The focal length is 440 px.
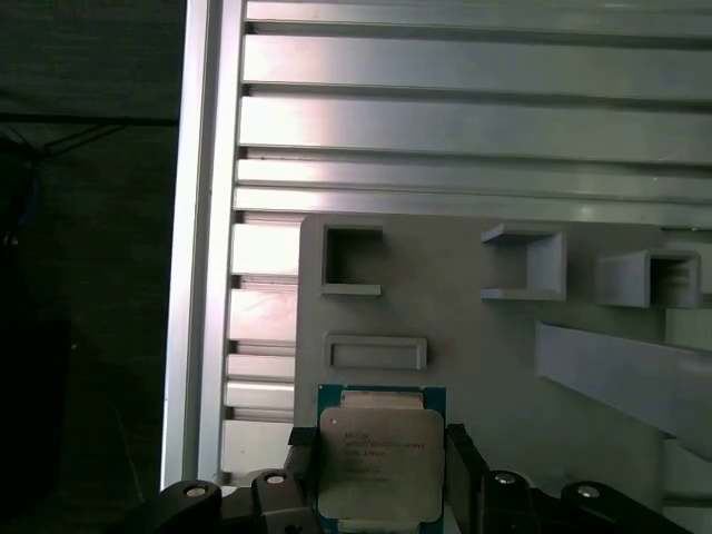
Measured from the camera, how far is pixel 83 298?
1.123m

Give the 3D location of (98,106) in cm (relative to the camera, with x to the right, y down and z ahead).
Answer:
(-67.9, -44.0, 116.1)

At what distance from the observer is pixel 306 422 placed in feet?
0.848

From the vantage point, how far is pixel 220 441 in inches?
10.54

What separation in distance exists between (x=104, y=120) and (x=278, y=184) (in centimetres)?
93.2

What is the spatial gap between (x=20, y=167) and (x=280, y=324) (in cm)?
116.2

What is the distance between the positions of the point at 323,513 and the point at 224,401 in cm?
13.8

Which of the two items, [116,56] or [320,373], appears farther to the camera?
[116,56]

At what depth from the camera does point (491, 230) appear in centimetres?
24.1

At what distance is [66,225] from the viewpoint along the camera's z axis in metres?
1.137

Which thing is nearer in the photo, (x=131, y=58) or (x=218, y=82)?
(x=218, y=82)

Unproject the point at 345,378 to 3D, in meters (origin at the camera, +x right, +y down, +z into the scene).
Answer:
(-0.005, 0.063, 0.258)

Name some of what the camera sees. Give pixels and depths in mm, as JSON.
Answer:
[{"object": "cpu", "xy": [378, 462], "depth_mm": 150}]

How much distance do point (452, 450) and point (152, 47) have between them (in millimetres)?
1339

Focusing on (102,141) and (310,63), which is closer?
(310,63)

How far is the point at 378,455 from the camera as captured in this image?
15.0cm

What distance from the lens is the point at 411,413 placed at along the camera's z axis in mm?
151

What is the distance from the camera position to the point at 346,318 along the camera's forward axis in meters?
0.261
